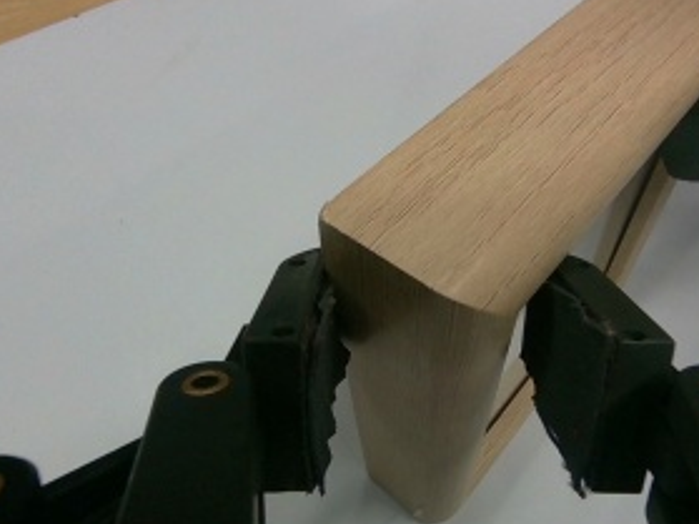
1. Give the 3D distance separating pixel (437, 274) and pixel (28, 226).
225 mm
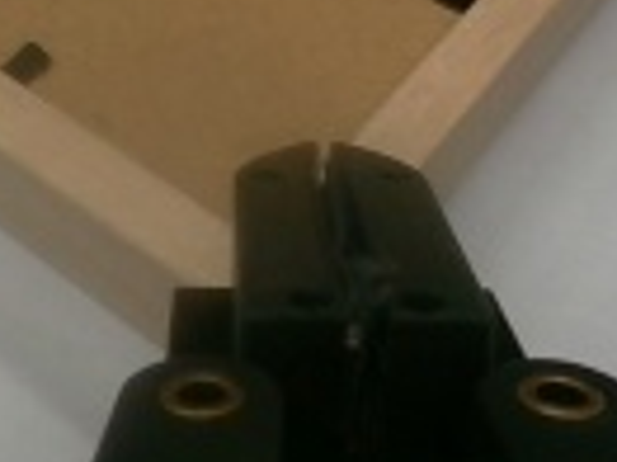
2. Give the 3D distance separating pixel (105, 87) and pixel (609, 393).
81 mm
